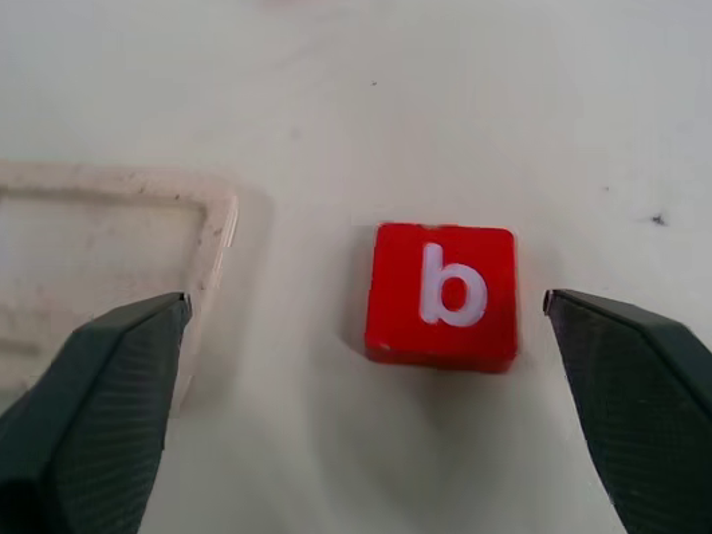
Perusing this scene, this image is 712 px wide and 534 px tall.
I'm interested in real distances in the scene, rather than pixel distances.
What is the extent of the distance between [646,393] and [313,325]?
0.228ft

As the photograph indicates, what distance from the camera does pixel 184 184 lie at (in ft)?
0.426

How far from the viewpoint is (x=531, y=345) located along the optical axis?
116 mm

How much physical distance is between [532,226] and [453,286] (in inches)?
1.26

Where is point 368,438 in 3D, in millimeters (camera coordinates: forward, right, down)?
(108, 2, 35)

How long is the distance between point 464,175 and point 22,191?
115mm

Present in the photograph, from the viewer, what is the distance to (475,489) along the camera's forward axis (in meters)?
0.102

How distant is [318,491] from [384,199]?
0.070 metres

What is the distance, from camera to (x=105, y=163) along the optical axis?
14.3 cm

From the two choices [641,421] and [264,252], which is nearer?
[641,421]

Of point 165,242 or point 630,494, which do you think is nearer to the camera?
point 630,494

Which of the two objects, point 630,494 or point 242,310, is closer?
point 630,494

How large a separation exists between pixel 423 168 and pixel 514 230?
0.093 feet

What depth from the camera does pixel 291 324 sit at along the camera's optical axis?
4.78 inches

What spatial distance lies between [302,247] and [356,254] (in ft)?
0.044

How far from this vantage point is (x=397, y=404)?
111 mm

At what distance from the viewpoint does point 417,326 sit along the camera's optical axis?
0.107 meters

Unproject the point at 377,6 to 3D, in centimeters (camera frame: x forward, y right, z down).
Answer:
(17.4, 0.7, -8.6)

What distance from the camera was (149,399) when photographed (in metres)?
0.080

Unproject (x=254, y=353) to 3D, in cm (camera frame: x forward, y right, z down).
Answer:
(11.9, -2.3, 1.9)

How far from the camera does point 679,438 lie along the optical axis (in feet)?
0.215
